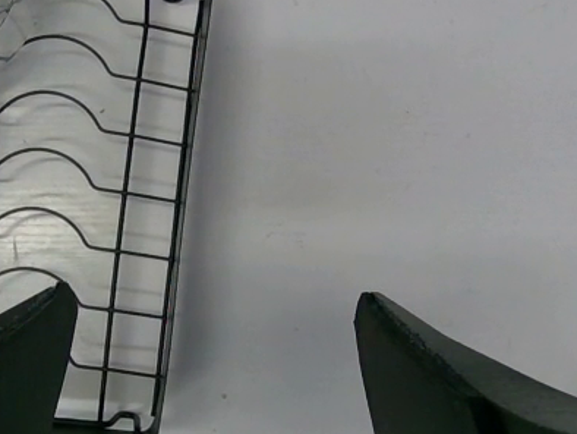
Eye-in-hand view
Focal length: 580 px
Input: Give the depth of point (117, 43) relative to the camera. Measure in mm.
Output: The camera is 350 mm from point (117, 43).
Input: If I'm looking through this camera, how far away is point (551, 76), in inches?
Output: I'd estimate 17.7 in.
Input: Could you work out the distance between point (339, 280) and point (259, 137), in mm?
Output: I'd say 111 mm.
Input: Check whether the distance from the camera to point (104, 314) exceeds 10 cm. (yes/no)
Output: Yes
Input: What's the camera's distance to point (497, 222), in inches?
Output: The camera is 16.9 in from point (497, 222).
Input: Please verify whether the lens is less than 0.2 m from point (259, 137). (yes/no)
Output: No
